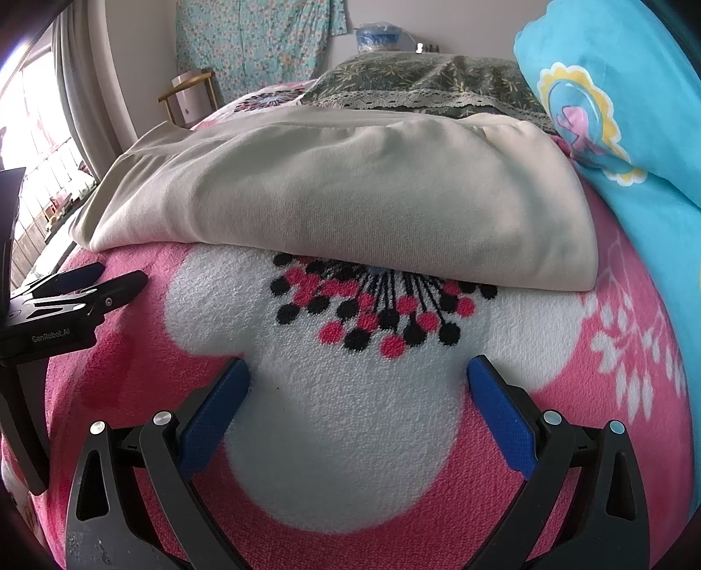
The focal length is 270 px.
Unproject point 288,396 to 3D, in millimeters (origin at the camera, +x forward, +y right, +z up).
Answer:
(99, -28, -44)

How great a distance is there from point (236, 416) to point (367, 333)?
0.067 meters

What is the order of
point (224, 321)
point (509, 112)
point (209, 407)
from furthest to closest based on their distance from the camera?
point (509, 112), point (224, 321), point (209, 407)

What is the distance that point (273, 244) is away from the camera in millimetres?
130

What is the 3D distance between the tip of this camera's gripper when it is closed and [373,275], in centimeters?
4.2

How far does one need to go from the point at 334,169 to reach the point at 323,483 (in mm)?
141

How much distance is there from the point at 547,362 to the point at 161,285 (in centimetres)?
21.3

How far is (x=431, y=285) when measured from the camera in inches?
4.95

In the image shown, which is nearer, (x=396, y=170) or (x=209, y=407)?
(x=209, y=407)

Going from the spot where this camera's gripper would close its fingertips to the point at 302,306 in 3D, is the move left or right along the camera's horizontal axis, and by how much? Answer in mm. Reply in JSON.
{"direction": "left", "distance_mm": 27}

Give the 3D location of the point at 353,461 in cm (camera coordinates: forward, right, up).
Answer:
(8.3, -0.2, -6.4)

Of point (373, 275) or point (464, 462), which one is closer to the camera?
point (464, 462)

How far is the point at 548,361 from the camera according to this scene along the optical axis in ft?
0.319

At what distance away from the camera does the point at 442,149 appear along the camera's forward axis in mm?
142

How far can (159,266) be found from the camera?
143 mm

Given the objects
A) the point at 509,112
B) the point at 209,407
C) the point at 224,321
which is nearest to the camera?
the point at 209,407

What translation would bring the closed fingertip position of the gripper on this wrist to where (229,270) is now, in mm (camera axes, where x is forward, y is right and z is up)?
(6, -71, 45)

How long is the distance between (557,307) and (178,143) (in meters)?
0.377

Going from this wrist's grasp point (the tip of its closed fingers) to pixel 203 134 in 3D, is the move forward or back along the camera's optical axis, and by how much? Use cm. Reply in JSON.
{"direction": "forward", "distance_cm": 10.2}

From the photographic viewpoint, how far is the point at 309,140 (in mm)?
157

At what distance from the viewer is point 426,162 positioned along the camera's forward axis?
0.443 feet

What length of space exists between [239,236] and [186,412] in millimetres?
93

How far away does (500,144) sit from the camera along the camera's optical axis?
0.513ft

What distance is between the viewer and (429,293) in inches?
4.84

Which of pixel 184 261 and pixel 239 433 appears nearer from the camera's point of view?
pixel 239 433

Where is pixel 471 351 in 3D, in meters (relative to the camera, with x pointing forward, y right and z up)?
(0.106, 0.048, -0.028)

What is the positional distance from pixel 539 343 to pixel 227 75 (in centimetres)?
213.7
